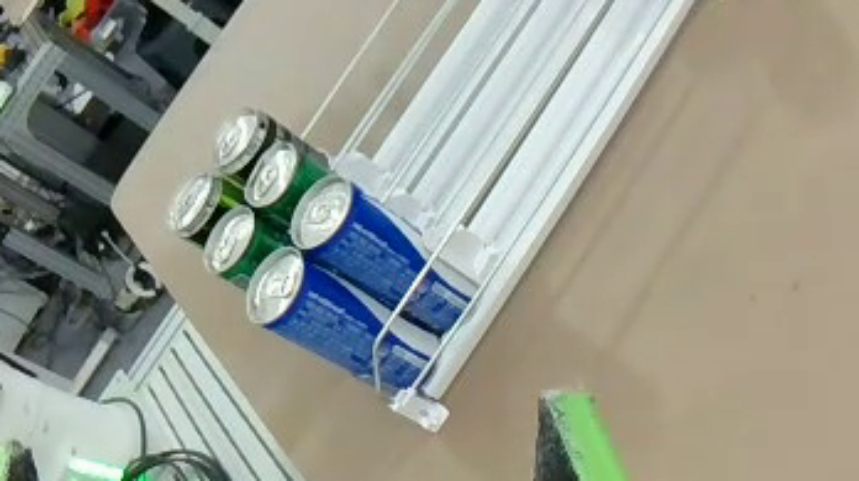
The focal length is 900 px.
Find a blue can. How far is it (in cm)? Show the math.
Location: (299, 302)
Edges: (318, 354), (358, 292)
Span in pixels = sqrt((358 - 318)**2 + (354 - 292)**2) = 74 px
Actual span ~ 4.7 cm
Depth = focal length * actual span / span in pixels = 900 * 4.7 / 74 = 57.2 cm
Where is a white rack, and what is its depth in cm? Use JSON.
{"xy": [487, 124], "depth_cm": 69.3}
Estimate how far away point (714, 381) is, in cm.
45.9
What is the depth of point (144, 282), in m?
2.87
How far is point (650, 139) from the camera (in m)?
0.58
